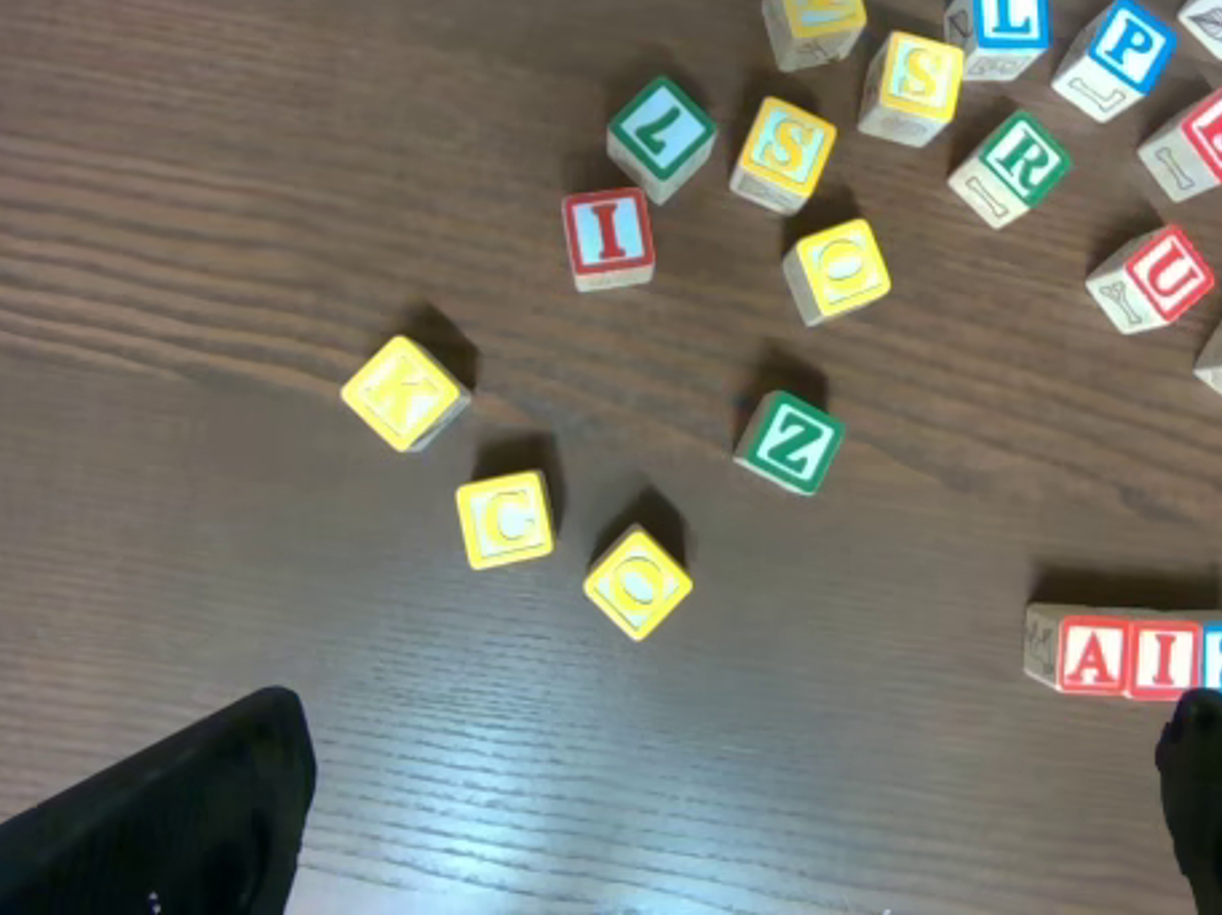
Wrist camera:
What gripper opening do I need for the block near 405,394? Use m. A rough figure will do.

Roughly 0.03m.

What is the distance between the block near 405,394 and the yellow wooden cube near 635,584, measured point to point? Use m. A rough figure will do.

They're about 0.11m apart.

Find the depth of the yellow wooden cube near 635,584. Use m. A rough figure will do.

About 0.31m from the camera.

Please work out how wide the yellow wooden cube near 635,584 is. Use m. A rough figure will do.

The yellow wooden cube near 635,584: about 0.03m.

